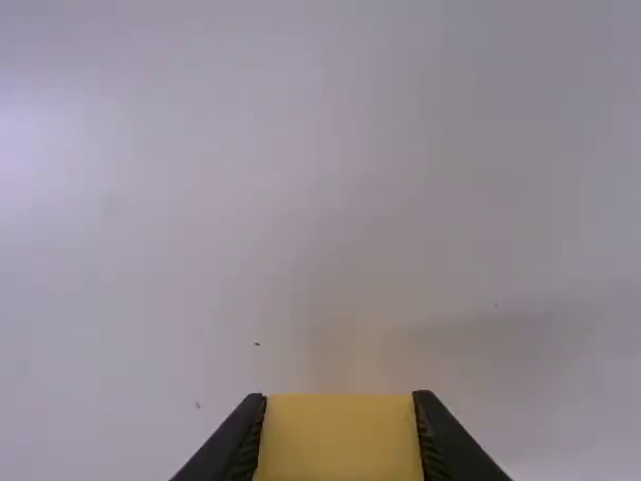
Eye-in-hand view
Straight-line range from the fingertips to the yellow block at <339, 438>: 1.4 cm.
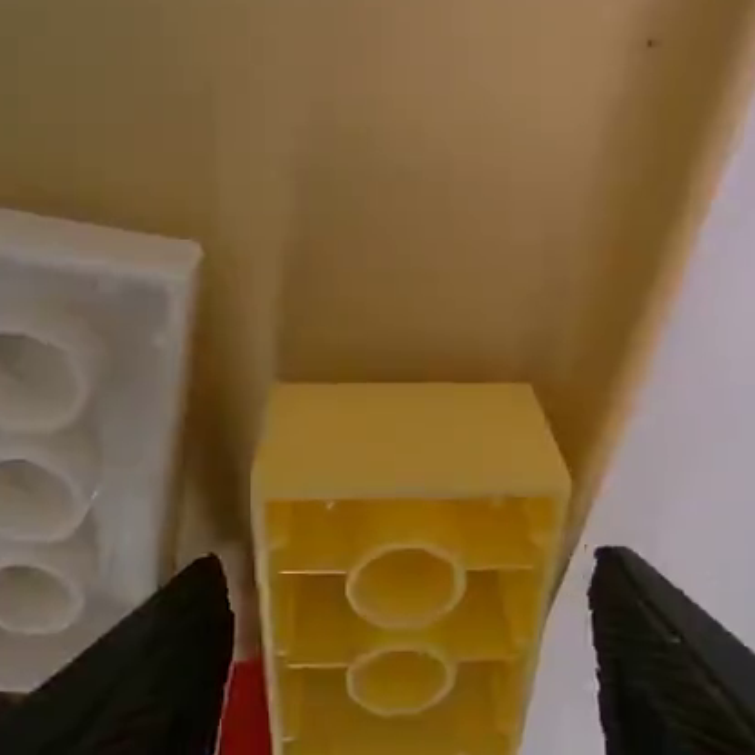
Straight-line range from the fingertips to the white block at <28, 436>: 5.2 cm.
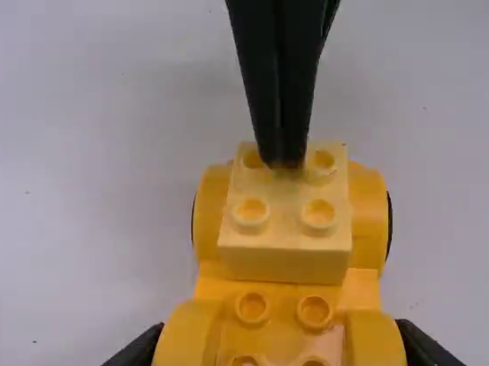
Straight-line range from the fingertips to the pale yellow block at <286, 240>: 3.0 cm.
